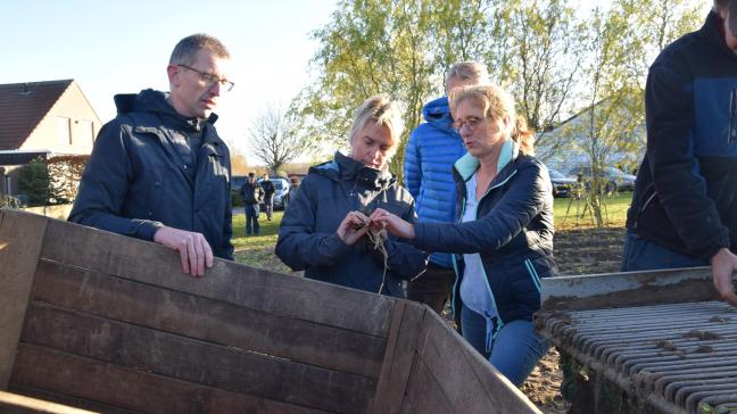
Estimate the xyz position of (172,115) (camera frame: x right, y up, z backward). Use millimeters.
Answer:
(-856, 400, -2688)

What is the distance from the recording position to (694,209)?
85.4 inches

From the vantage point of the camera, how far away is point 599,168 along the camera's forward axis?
15250mm

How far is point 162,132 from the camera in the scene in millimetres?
2625

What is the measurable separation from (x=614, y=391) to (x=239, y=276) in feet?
4.42

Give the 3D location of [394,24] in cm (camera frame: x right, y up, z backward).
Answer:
(62, 444, -1497)

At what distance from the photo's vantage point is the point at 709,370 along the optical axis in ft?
5.22

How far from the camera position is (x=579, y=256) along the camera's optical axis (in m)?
10.7

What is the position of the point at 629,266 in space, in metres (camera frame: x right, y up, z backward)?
(1.11, -0.25, -2.62)

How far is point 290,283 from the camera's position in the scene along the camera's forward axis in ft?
7.64

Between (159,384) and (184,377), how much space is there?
10 cm

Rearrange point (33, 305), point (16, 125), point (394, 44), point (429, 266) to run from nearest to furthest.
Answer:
point (33, 305) < point (429, 266) < point (394, 44) < point (16, 125)

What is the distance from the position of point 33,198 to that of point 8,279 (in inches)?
959

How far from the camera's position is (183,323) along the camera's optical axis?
234 cm

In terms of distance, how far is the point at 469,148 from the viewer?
8.90 ft

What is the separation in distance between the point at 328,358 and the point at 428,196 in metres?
1.45

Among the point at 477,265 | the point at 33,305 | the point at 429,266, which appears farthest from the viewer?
the point at 429,266

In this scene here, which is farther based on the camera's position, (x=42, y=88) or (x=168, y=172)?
(x=42, y=88)

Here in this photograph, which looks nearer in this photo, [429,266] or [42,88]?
[429,266]

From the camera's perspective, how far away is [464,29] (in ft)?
48.0

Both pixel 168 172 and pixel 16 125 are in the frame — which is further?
pixel 16 125

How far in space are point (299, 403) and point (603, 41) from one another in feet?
45.6

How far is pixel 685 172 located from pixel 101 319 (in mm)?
2214
